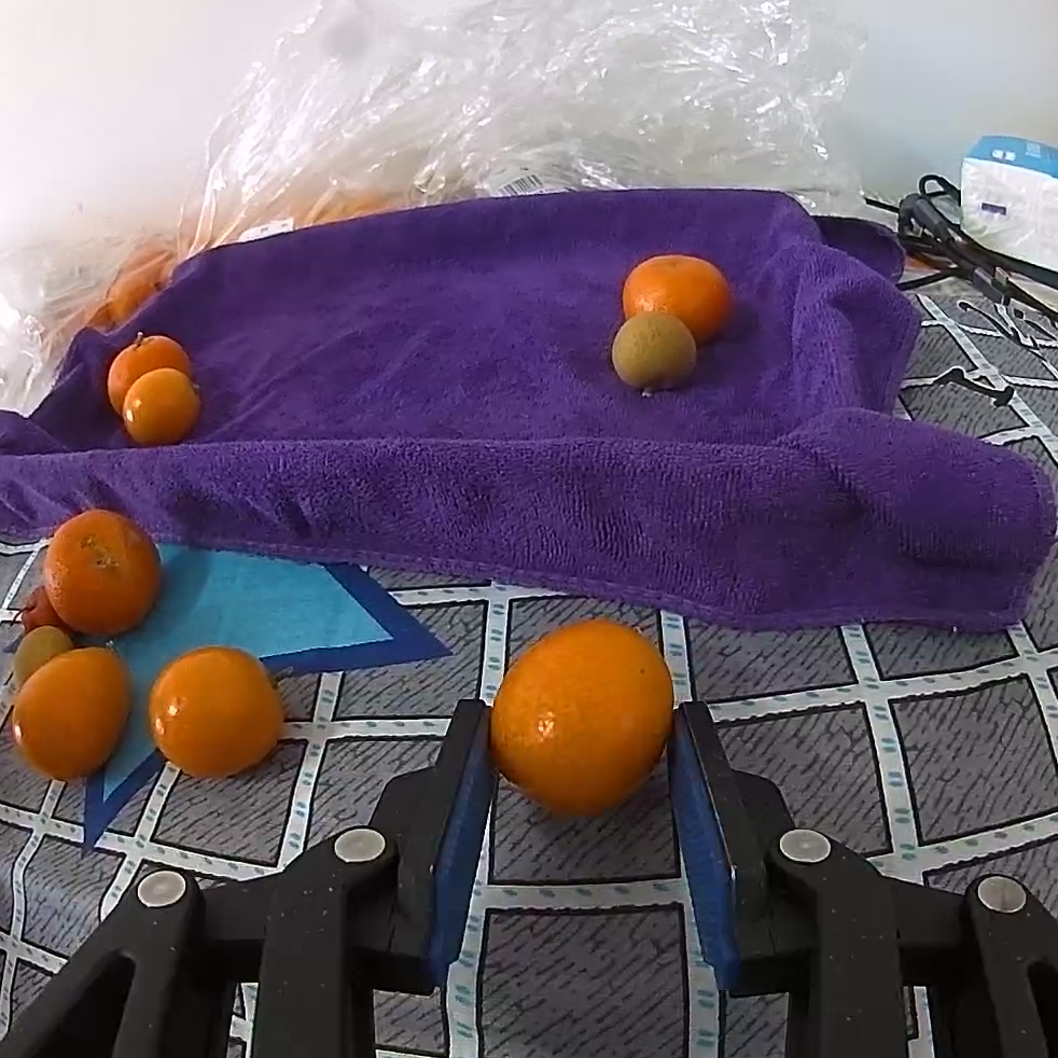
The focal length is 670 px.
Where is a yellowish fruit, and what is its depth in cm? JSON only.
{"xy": [655, 345], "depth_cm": 20.4}
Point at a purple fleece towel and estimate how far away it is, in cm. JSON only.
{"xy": [416, 399], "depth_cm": 23.0}
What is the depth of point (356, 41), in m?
0.303
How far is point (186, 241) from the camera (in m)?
0.374
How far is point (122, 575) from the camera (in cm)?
16.4
